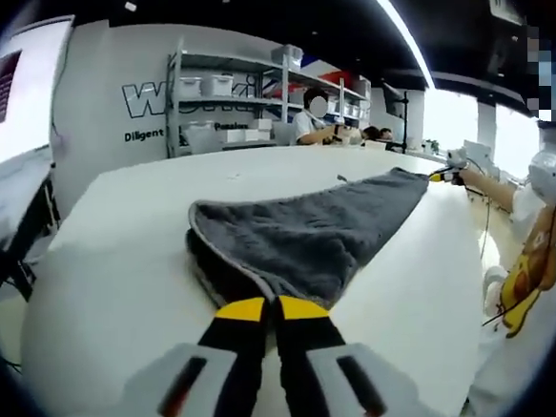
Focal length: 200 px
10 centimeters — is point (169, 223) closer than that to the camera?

no

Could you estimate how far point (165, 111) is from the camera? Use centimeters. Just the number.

200

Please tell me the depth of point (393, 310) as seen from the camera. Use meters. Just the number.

0.15

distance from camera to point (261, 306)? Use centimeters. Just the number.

9

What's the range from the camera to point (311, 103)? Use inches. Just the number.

69

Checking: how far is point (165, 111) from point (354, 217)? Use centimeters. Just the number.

259

